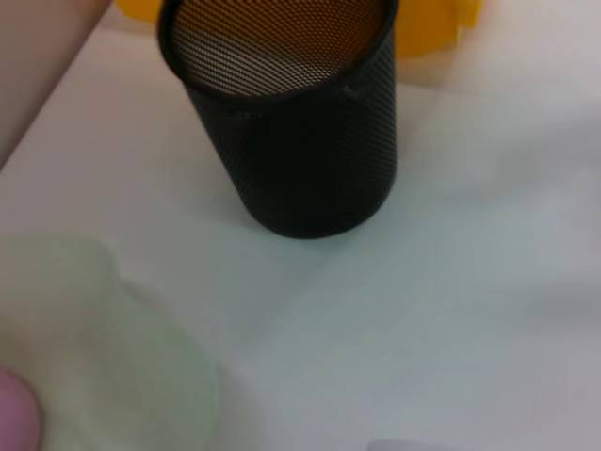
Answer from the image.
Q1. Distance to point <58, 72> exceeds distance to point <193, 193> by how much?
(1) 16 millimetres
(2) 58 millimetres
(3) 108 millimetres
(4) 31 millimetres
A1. (2)

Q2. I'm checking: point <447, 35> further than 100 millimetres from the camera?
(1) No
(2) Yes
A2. (2)

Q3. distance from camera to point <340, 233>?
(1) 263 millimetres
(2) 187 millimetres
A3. (1)

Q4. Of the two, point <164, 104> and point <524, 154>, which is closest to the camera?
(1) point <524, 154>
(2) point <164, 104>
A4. (1)

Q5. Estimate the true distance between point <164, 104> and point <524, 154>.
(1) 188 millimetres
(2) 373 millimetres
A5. (1)

